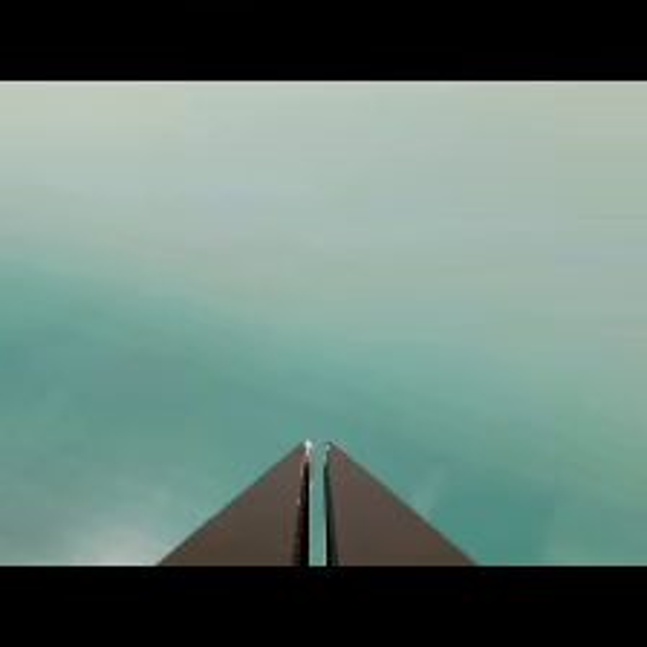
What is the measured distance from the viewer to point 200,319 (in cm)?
43.3

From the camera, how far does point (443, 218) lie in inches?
18.00

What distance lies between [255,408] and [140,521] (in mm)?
91

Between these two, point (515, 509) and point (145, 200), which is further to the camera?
point (145, 200)

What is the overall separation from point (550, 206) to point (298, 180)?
0.570 feet

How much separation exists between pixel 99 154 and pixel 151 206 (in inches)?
2.43

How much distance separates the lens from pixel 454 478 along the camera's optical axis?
36.0cm

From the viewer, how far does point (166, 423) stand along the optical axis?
1.272 ft

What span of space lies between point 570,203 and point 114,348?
320 mm

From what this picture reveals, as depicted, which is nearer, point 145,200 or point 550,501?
point 550,501

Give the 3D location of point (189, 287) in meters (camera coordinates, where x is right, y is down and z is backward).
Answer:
(-0.062, -0.049, -0.447)

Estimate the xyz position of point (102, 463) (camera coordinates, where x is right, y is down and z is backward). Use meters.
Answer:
(-0.101, 0.059, -0.374)

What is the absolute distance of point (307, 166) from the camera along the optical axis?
18.89 inches

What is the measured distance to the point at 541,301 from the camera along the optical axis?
421mm

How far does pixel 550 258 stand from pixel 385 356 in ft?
0.433

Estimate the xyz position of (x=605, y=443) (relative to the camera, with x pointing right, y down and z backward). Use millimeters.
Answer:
(179, 46, -367)

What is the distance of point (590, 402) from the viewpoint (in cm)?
38.2

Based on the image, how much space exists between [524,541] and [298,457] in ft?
0.749

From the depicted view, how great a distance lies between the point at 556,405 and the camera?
1.254 feet

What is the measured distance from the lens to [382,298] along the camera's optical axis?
1.424ft
